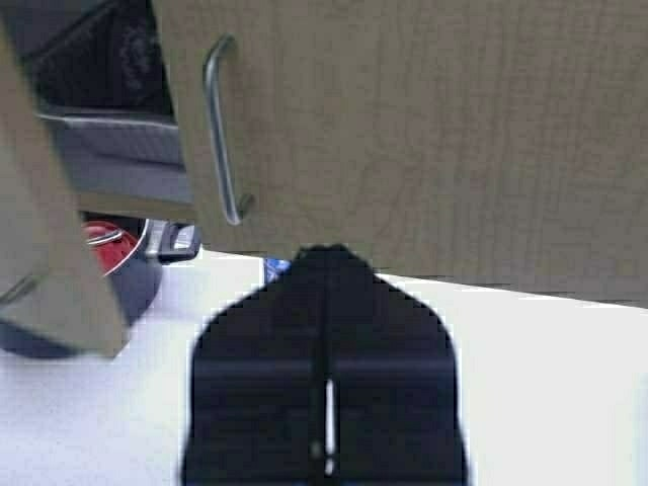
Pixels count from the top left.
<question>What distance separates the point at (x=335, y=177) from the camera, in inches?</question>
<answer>14.0 in</answer>
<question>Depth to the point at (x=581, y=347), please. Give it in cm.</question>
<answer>72.3 cm</answer>
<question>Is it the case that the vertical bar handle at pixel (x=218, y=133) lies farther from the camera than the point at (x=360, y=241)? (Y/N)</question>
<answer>N</answer>
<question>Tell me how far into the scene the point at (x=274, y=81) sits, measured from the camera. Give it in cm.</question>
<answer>32.7 cm</answer>
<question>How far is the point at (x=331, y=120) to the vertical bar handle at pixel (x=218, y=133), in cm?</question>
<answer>5.7 cm</answer>
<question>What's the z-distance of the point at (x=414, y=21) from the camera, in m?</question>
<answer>0.292 m</answer>
